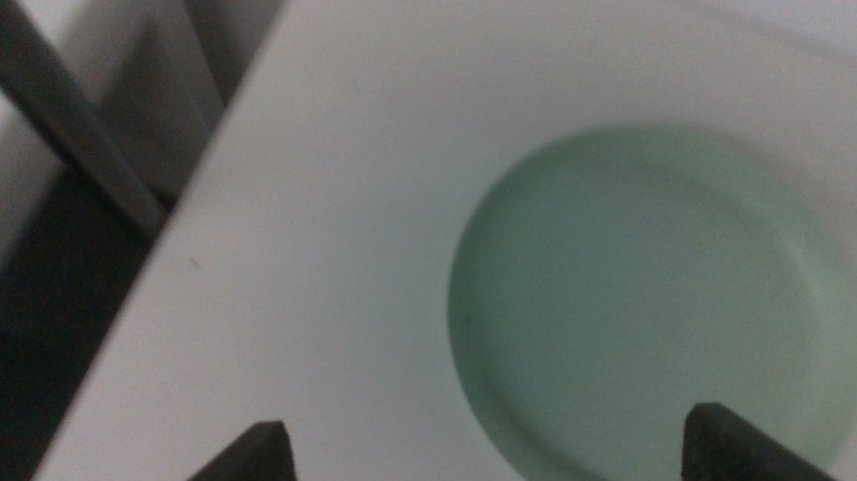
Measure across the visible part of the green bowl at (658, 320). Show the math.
Actual span ~ 19.0 cm
Opposite edges: (475, 412), (830, 235)
Apparent span = sqrt((830 - 475)**2 + (412 - 235)**2) = 397 px
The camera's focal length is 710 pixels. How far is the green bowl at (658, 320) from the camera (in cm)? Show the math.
Distance from the camera = focal length * actual span / apparent span = 710 * 19.0 / 397 = 34.0 cm
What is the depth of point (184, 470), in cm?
28.5
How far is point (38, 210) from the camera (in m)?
0.353
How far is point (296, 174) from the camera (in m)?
0.333
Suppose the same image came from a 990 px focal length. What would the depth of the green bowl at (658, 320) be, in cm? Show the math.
Distance from the camera = focal length * actual span / apparent span = 990 * 19.0 / 397 = 47.4 cm
